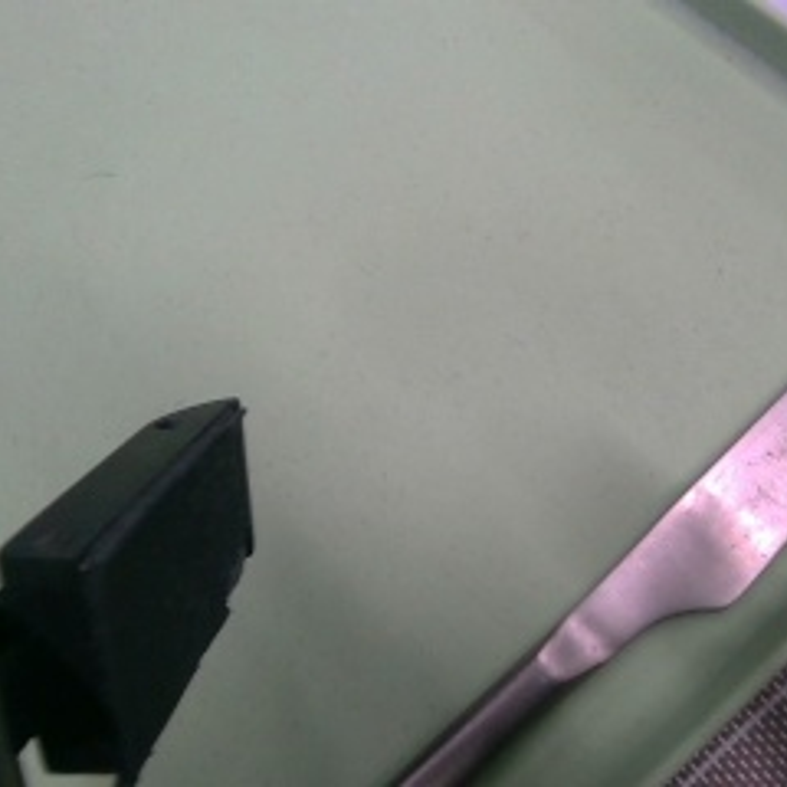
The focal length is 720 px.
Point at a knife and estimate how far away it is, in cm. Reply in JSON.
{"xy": [713, 542], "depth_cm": 14.5}
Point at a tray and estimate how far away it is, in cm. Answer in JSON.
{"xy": [496, 231], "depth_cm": 16.9}
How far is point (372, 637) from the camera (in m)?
0.150
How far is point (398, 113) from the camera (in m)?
0.180
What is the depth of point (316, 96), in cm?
18.5
